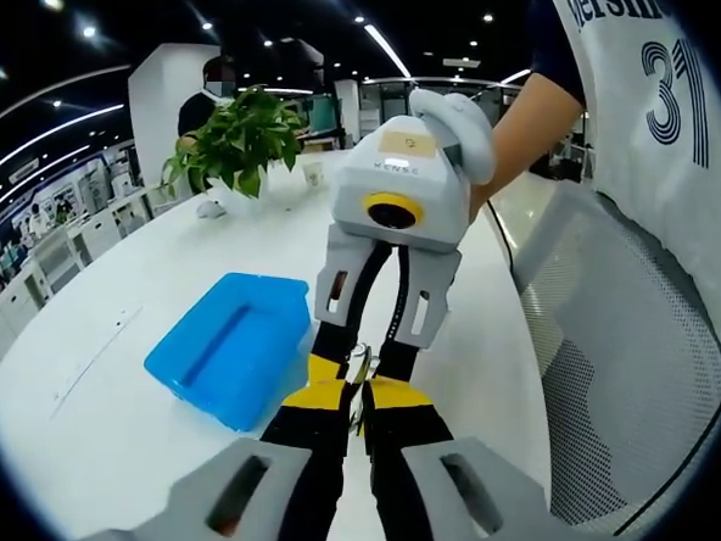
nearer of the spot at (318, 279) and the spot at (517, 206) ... the spot at (318, 279)
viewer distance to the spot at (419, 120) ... 107 millimetres
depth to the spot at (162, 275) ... 409 millimetres
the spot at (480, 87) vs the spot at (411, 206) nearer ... the spot at (411, 206)
